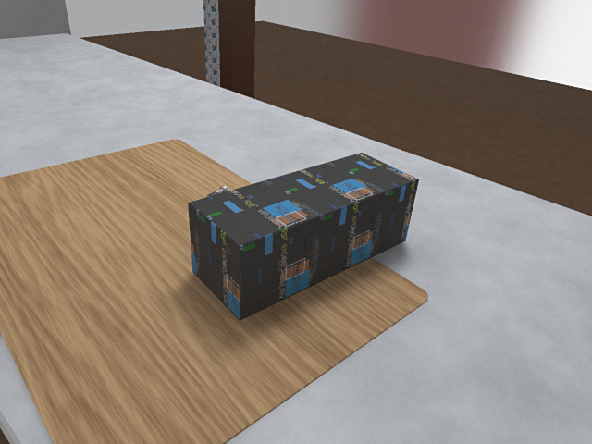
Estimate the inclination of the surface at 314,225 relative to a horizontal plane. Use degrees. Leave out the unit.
90
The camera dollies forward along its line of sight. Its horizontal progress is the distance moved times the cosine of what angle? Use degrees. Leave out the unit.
31
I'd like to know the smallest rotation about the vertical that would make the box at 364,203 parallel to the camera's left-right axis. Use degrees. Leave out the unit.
39
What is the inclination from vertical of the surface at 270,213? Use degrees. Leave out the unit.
90
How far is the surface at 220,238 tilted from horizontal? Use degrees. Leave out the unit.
89
